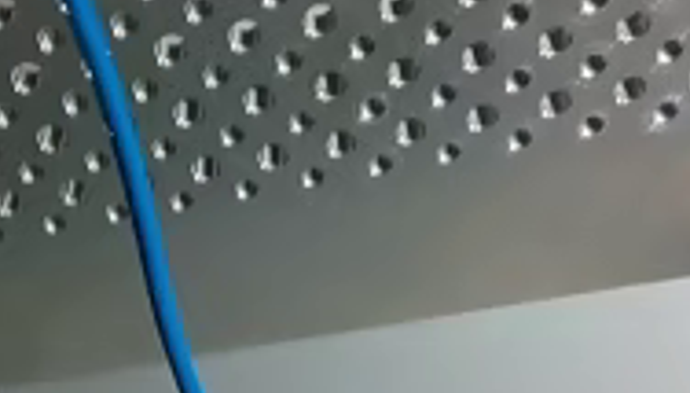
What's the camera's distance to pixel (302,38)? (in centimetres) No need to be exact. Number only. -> 30
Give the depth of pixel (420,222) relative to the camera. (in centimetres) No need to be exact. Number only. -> 34
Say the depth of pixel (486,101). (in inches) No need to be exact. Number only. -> 12
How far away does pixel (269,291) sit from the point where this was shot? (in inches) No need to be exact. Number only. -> 14
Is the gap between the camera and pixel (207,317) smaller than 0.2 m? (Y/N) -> N.
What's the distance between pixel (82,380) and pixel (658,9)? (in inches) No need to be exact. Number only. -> 9
